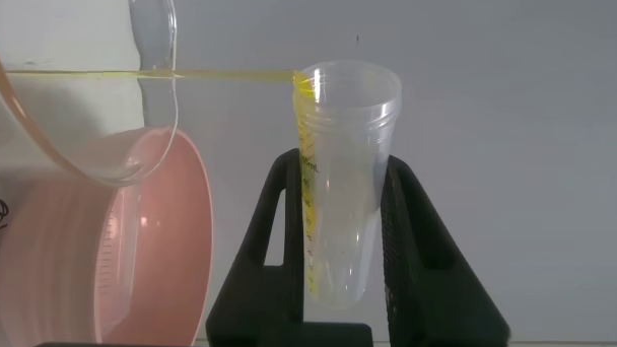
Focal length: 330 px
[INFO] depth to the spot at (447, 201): 32.5 cm
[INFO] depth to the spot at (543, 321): 36.7 cm
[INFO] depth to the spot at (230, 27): 28.2 cm
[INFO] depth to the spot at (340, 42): 28.5 cm
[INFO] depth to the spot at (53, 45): 19.6 cm
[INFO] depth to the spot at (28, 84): 17.9 cm
